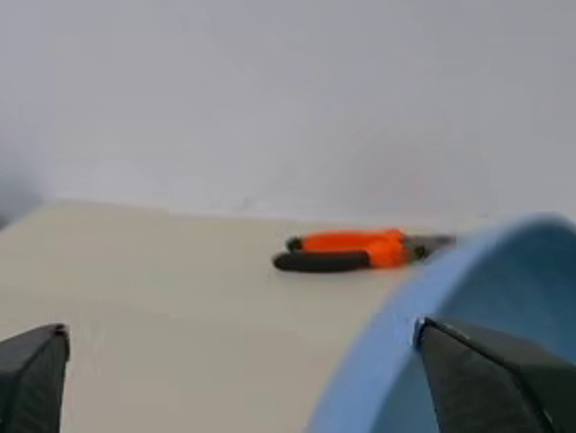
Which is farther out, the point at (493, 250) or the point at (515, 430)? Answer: the point at (493, 250)
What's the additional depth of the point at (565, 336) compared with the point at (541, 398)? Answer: 95 mm
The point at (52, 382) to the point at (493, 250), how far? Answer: 95 mm
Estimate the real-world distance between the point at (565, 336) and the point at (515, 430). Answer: 100 mm
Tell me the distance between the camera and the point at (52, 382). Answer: 87 mm
